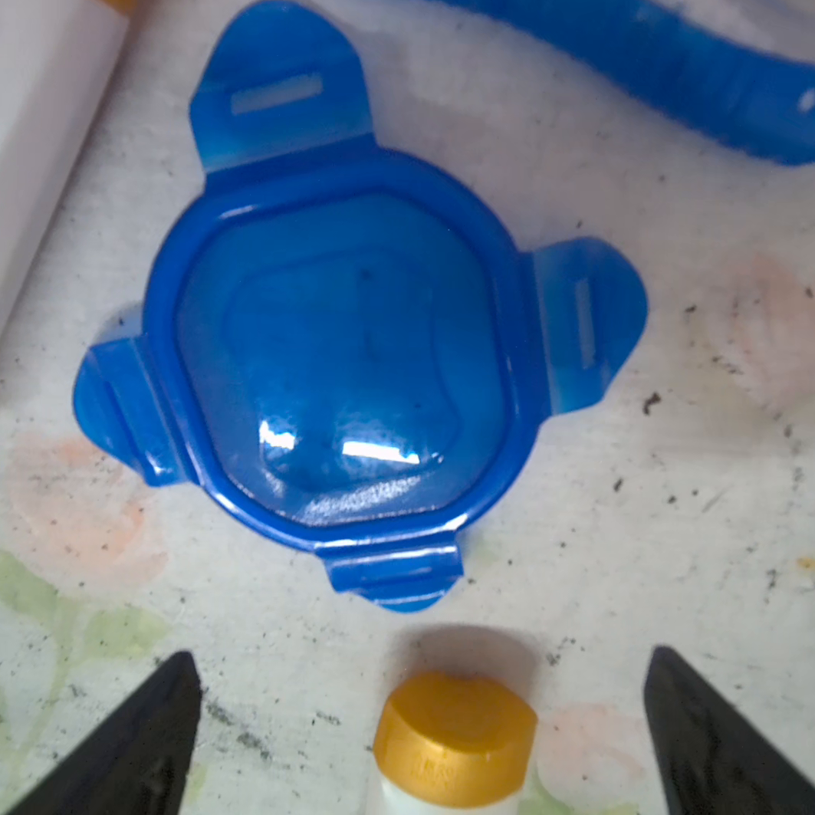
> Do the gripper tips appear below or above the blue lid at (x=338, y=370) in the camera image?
below
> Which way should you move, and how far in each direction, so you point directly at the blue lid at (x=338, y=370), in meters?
0.019 meters to the left / 0.038 meters up
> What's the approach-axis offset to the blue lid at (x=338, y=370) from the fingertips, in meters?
0.039 meters
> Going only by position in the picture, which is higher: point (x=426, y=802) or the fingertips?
the fingertips
